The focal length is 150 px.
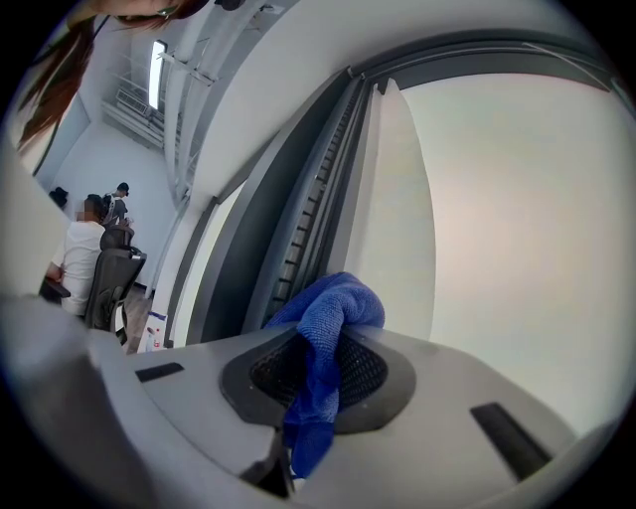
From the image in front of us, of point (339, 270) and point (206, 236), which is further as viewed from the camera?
point (206, 236)

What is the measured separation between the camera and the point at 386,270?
0.140 meters

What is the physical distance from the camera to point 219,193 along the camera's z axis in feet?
4.160

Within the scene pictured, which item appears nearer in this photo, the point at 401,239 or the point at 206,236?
the point at 401,239

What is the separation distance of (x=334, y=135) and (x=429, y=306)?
0.200 meters

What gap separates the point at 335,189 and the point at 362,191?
49mm

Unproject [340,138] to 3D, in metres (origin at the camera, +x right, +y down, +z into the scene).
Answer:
(0.023, -0.131, 0.151)

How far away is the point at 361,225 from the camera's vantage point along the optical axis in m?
0.164

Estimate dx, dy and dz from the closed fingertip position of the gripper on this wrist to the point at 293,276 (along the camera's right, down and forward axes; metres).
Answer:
(-0.013, -0.033, 0.005)

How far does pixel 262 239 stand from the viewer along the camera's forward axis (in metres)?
0.123

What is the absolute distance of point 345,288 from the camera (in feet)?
0.337

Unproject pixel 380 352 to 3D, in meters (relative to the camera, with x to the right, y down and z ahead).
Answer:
(0.029, 0.050, 0.062)

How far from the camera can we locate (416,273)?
121mm

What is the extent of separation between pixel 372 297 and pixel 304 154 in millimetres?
162

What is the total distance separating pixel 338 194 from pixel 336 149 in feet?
0.184

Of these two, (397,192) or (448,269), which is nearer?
(448,269)

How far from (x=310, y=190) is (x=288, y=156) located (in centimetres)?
5.6

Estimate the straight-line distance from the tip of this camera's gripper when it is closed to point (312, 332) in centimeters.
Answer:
2.1

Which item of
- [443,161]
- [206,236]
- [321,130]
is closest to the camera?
[443,161]

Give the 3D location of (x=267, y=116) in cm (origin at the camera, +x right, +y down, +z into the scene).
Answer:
(-22.3, -56.4, 48.8)

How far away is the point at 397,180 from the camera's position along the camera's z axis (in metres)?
0.168

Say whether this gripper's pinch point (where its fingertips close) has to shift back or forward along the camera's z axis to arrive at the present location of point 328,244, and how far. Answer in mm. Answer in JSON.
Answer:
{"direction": "forward", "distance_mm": 21}

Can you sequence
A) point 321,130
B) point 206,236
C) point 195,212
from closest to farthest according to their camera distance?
point 321,130, point 206,236, point 195,212

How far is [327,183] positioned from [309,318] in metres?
0.115

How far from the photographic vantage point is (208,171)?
36.76 inches

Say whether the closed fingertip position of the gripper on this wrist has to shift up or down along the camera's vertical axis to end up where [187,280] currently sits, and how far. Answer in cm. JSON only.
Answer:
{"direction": "down", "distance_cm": 26.9}

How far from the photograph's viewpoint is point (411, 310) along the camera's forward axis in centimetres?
11.2
